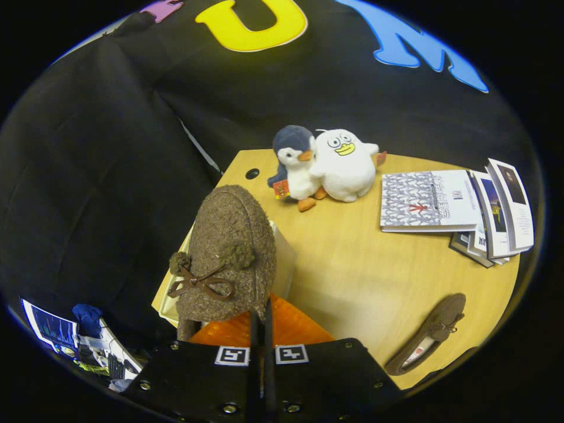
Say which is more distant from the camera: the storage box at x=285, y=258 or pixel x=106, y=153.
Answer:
Pixel x=106, y=153
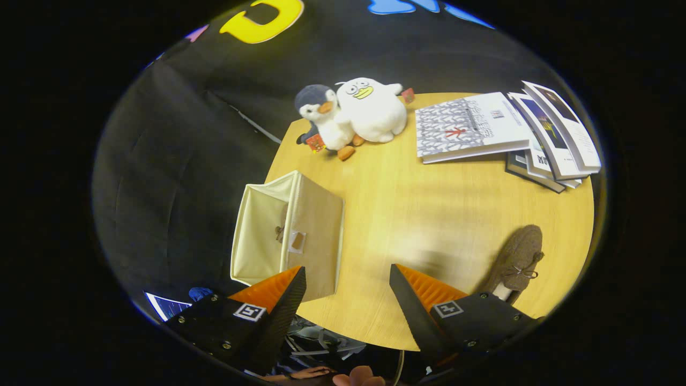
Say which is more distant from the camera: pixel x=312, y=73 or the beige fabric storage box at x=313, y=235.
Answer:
Pixel x=312, y=73
